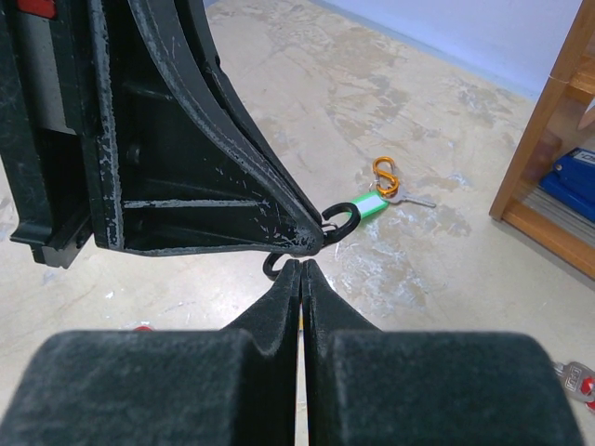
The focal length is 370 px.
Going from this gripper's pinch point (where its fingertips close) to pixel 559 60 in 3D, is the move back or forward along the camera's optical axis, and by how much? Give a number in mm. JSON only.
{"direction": "forward", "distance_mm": 46}

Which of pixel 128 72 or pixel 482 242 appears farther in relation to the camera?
pixel 482 242

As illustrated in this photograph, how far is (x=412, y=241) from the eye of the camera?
0.335 meters

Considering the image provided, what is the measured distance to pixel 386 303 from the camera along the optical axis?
30.8 centimetres

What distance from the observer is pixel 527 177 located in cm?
28.8

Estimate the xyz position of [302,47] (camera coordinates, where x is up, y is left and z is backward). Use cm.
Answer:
(26.3, 0.2, -53.0)

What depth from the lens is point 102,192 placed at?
0.117m

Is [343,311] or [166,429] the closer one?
[166,429]

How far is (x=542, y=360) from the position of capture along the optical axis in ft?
0.106

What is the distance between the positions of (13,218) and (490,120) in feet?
1.869

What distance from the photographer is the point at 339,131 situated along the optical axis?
42.5 cm

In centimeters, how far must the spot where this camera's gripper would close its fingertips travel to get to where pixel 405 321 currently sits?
18.1

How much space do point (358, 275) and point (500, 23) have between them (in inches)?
13.42

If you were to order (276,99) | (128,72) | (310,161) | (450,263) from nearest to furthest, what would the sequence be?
(128,72) < (450,263) < (310,161) < (276,99)

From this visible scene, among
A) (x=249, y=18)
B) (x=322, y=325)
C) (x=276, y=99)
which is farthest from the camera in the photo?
(x=249, y=18)

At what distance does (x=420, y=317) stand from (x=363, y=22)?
452mm

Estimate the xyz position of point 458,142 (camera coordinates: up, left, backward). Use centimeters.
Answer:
(9.1, -16.5, -38.7)

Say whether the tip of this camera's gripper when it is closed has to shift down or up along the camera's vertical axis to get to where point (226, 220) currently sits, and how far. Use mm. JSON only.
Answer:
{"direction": "up", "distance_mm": 19}

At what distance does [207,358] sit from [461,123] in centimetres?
43.1

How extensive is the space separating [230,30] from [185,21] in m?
0.551

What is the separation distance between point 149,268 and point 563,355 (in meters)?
0.367

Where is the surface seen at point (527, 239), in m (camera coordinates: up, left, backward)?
(-0.010, -0.196, -0.317)

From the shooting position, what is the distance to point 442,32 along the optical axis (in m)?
0.481

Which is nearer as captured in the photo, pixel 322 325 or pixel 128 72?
pixel 322 325

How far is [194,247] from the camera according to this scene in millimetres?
143

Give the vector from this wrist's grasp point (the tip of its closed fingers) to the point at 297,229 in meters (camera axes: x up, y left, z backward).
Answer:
(0.015, 0.002, 0.000)

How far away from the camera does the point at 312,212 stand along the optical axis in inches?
6.23
